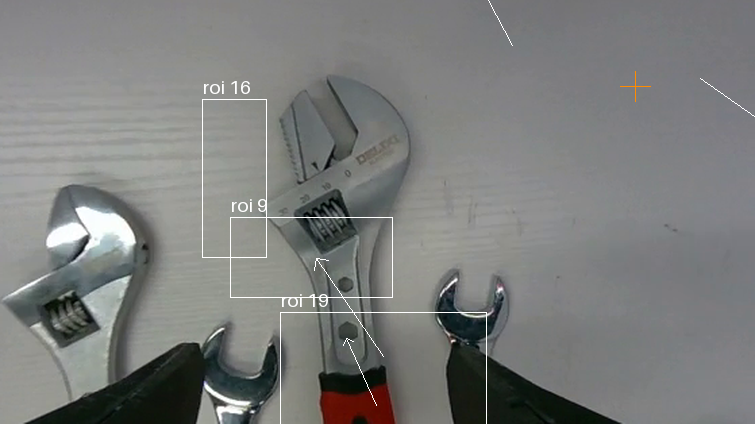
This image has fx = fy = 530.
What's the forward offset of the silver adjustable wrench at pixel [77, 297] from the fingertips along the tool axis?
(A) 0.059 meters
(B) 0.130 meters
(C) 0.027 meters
A
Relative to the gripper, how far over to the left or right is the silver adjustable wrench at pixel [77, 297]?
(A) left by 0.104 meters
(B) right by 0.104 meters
A
